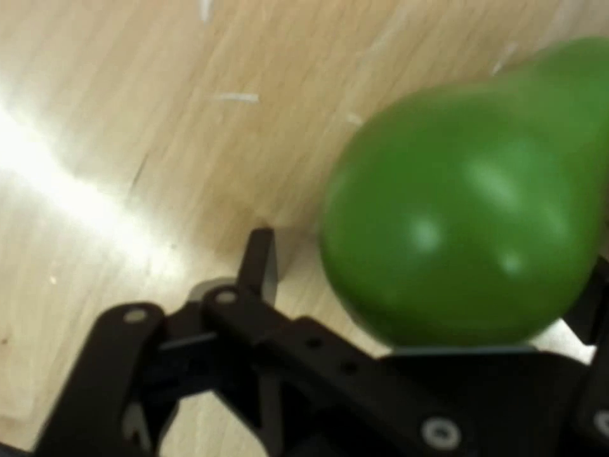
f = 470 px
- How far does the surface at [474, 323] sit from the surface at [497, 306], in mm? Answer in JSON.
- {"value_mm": 6}
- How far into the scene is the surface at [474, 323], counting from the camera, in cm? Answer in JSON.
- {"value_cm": 10.5}
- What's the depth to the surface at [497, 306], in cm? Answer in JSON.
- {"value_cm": 10.3}
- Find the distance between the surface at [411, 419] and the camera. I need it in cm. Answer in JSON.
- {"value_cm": 6.8}
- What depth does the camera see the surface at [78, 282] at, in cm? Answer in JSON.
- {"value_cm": 16.6}
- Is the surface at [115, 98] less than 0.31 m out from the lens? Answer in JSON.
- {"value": true}
